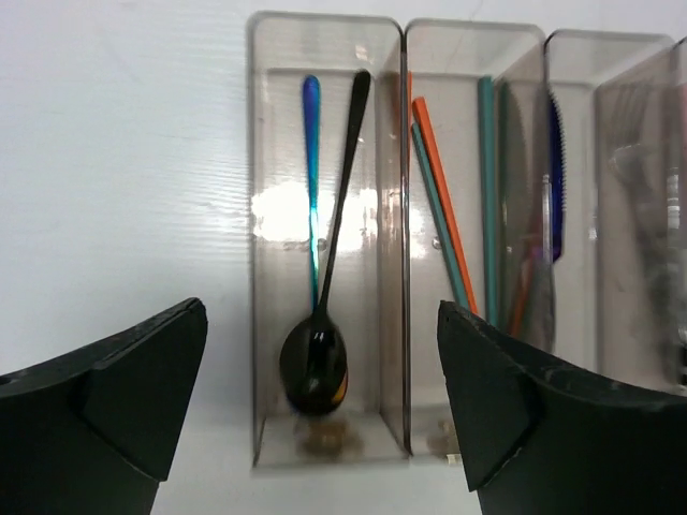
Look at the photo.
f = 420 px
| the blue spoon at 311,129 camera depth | 266 mm |
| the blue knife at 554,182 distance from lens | 287 mm |
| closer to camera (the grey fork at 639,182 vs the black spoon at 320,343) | the black spoon |
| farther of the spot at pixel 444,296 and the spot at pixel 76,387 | the spot at pixel 444,296 |
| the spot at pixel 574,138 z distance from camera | 292 mm |
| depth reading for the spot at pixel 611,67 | 270 mm |
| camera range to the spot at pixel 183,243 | 261 mm |
